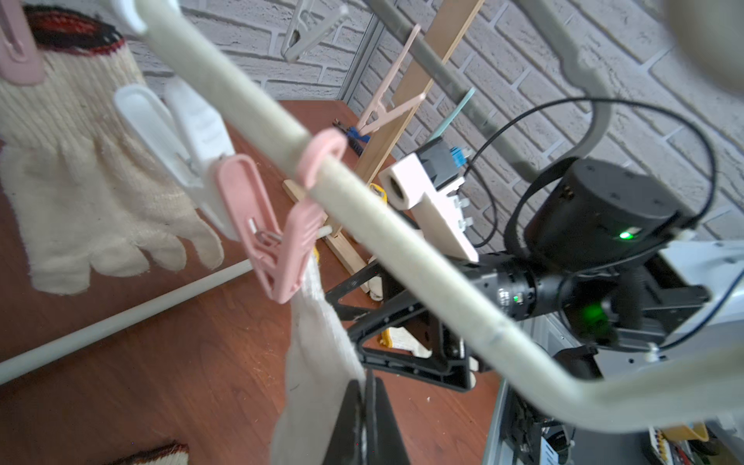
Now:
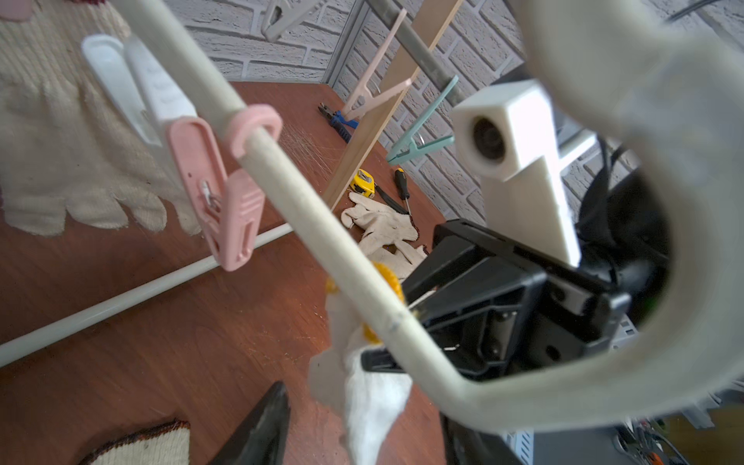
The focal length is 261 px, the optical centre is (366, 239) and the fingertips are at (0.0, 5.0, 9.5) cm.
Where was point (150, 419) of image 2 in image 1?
[149, 441]
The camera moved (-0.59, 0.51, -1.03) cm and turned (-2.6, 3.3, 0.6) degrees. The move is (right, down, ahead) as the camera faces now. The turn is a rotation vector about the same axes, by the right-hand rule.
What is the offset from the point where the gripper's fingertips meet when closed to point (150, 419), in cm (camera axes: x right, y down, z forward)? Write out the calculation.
Same point in image 1: (149, 441)
Lens distortion: small, but non-square pixels can throw off triangulation
Depth ≈ 22.3 cm
Right of the camera ≈ -18.5 cm
Down from the camera ≈ 14.4 cm
Offset = (right, down, depth) − fingertips = (-18.5, 14.4, 22.3) − (0.0, 5.0, 9.5) = (-18.5, 9.4, 12.8) cm
If I closed now, would that point be between the fingertips? no
